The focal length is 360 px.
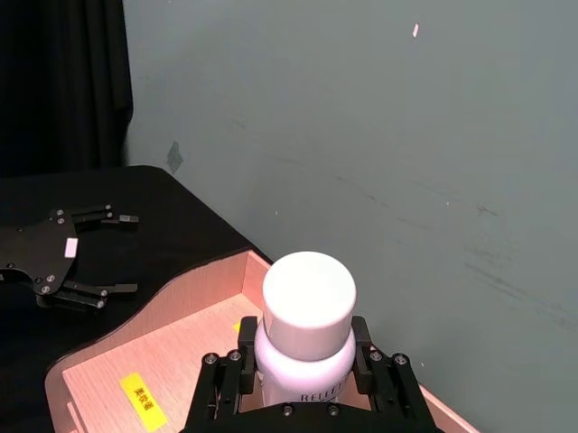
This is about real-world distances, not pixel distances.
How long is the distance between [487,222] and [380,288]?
0.157 meters

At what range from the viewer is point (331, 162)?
0.470 m

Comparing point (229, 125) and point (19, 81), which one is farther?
point (19, 81)

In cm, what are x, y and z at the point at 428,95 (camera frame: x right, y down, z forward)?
(14.4, -12.4, 35.9)

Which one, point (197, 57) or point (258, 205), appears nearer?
point (258, 205)

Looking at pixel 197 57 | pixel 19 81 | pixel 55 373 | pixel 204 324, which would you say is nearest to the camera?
pixel 55 373

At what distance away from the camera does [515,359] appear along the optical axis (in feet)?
1.146

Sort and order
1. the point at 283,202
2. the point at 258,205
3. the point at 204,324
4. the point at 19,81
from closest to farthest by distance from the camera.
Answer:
the point at 204,324, the point at 283,202, the point at 258,205, the point at 19,81

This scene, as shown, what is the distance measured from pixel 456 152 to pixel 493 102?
5.5cm

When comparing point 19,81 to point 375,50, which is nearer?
point 375,50

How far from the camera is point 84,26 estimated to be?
78.4 centimetres

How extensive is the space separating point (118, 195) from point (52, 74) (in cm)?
37.8

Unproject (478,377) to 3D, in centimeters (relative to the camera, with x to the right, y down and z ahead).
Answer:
(20.7, 17.4, 38.1)

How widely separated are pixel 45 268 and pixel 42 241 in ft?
0.091

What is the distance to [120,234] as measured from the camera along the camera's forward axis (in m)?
0.579

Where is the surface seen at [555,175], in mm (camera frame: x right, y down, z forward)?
(226, -35, 296)

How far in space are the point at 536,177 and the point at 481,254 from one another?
89mm

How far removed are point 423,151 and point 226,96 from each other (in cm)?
36.7

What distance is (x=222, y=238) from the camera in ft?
2.054

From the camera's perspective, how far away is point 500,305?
13.74 inches

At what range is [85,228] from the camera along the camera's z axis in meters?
0.343

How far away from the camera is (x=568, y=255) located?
0.988ft

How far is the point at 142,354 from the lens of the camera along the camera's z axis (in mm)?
290
